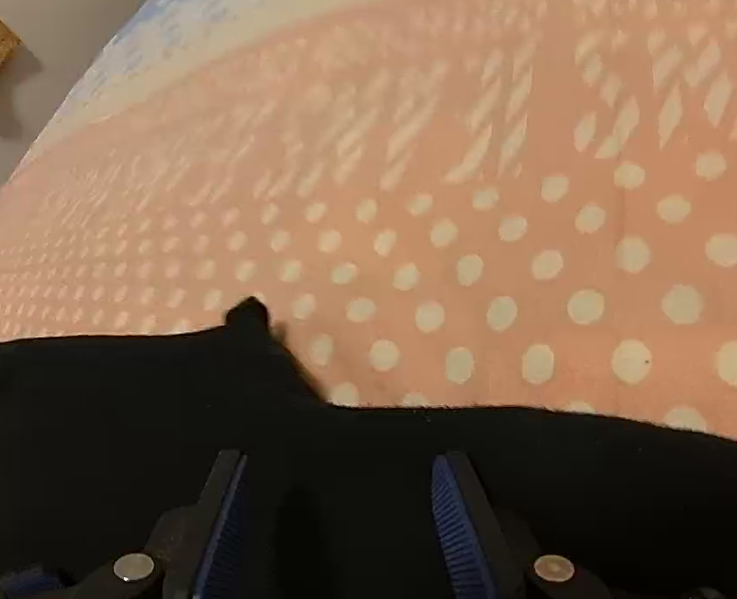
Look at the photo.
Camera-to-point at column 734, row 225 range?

109 mm

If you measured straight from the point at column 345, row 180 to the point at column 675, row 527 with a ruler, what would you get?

169 mm

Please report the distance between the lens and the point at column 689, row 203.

120 mm

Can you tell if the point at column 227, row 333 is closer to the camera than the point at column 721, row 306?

no

